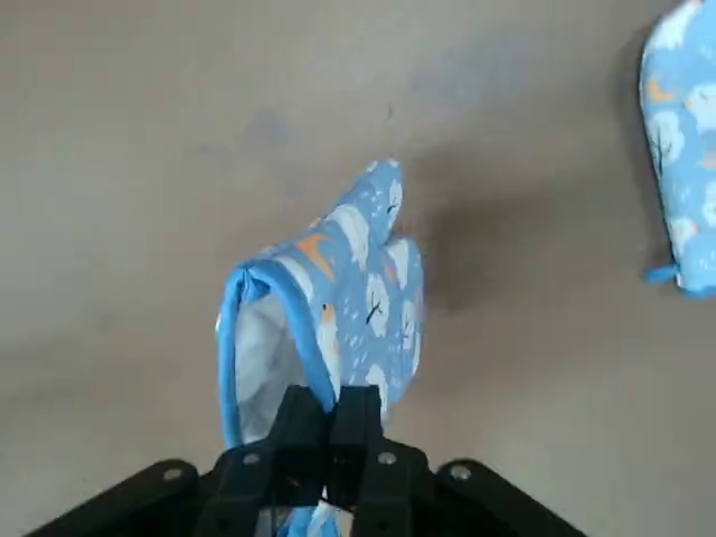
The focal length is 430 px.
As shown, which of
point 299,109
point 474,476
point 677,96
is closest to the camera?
point 474,476

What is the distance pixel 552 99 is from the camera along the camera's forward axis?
0.387 metres

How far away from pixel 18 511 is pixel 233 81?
908mm

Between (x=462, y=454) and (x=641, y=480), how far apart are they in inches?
8.71

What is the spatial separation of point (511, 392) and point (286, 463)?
1.523 ft

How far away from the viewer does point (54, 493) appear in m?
0.770

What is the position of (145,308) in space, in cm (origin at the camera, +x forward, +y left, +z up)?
(56.3, 28.2, -4.6)

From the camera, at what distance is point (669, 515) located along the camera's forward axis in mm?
552

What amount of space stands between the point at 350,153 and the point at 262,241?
0.144 m

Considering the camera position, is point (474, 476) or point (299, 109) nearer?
point (474, 476)

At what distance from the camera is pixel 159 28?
0.420m

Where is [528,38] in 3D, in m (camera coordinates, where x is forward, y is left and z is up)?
(0.372, -0.145, 0.203)

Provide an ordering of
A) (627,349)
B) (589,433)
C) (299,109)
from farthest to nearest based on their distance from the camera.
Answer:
(589,433) > (627,349) > (299,109)

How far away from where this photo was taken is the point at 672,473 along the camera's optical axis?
1.726ft

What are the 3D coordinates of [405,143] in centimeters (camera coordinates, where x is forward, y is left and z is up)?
(42.5, -4.3, 12.7)

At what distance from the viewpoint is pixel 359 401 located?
0.132 metres

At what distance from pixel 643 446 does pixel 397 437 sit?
11.78 inches

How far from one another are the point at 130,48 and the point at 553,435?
0.646 meters

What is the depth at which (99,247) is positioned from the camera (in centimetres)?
53.8

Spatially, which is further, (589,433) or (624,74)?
(589,433)

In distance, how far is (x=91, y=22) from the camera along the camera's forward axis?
429 mm

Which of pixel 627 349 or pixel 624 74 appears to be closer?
pixel 624 74

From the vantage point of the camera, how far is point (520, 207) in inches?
16.95
